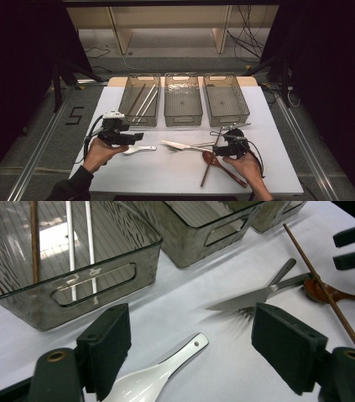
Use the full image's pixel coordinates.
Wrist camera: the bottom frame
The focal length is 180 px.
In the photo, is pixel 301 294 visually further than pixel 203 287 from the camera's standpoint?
Yes

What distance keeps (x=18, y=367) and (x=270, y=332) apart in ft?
0.75

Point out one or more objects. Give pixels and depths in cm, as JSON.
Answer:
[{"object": "white spoon", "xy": [160, 374], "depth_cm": 19.4}]

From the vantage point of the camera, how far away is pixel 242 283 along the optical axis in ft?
0.92

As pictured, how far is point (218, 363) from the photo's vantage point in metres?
0.22

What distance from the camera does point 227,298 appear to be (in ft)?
0.86

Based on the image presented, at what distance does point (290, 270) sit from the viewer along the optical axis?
31.1 centimetres

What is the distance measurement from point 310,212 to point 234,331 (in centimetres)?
37.7

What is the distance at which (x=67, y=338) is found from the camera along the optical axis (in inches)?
7.88

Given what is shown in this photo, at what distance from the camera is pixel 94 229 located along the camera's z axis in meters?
0.28

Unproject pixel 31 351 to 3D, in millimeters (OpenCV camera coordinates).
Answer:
(-152, 52, 188)

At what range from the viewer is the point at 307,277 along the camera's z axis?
0.30 m

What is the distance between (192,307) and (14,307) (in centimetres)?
18.2

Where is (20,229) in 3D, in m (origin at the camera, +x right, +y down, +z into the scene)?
(-0.223, -0.104, 0.257)

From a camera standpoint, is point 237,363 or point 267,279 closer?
point 237,363

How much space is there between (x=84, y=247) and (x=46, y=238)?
5.4 centimetres

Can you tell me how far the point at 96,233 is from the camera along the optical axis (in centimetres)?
27.6

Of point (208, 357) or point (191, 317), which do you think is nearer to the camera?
point (208, 357)
